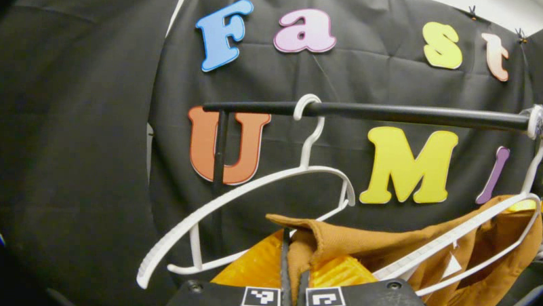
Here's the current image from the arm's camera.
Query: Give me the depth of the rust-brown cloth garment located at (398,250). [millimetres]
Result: 131 mm
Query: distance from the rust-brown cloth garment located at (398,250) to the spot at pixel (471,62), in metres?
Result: 0.830 m
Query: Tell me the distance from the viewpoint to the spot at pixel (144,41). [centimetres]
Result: 60.6 cm
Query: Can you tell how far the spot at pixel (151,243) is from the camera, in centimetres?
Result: 71.5 cm
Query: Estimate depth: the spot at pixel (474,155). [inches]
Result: 19.7 in
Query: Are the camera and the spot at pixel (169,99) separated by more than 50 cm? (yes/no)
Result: yes
